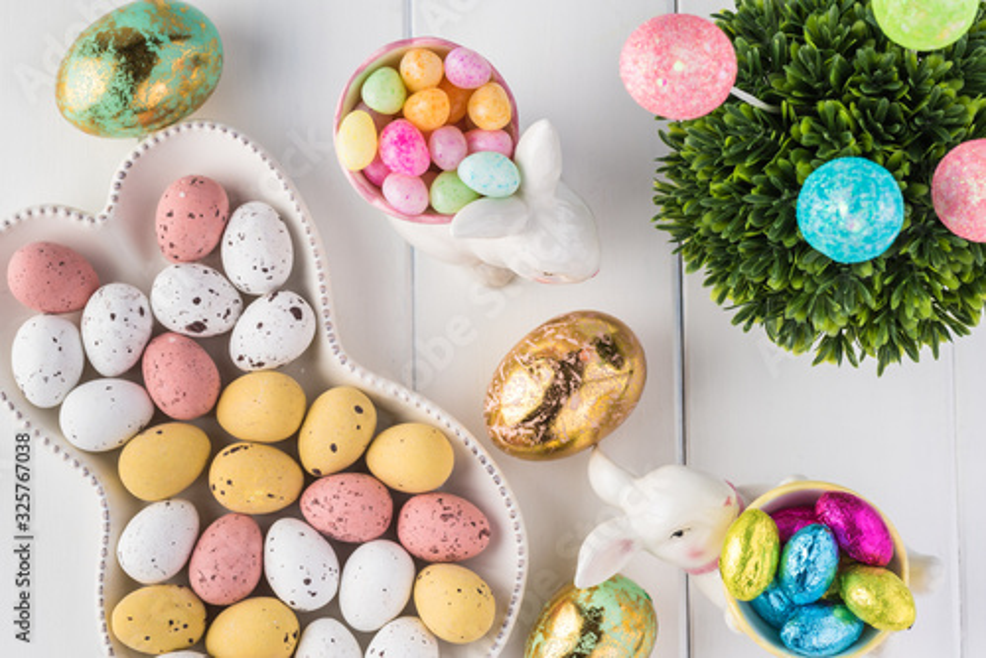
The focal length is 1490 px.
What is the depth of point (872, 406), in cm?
53.3
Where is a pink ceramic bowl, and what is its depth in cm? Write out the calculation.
Location: (353, 99)
Edge pixels: (387, 213), (417, 38)
Apparent size = √((417 - 387)² + (213 - 38)²) = 178 px
Physical size ≈ 5.6 cm
Depth = focal length · physical size / apparent size = 1490 · 5.6 / 178 = 46.9 cm
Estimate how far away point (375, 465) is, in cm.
49.4
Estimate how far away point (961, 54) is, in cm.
43.1
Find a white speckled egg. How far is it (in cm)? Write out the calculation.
Location: (257, 249)
Edge pixels: (253, 201), (261, 294)
Apparent size = √((261 - 253)² + (294 - 201)²) = 93 px
Physical size ≈ 3.1 cm
Depth = focal length · physical size / apparent size = 1490 · 3.1 / 93 = 49.7 cm
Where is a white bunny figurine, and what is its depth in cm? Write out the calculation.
Location: (521, 223)
Edge pixels: (424, 251), (586, 205)
Apparent size = √((586 - 424)² + (251 - 205)²) = 168 px
Physical size ≈ 5.4 cm
Depth = focal length · physical size / apparent size = 1490 · 5.4 / 168 = 47.9 cm
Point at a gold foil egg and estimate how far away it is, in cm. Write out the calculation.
Location: (564, 387)
Edge pixels: (493, 440), (633, 335)
Apparent size = √((633 - 493)² + (440 - 335)²) = 175 px
Physical size ≈ 5.8 cm
Depth = focal length · physical size / apparent size = 1490 · 5.8 / 175 = 49.4 cm
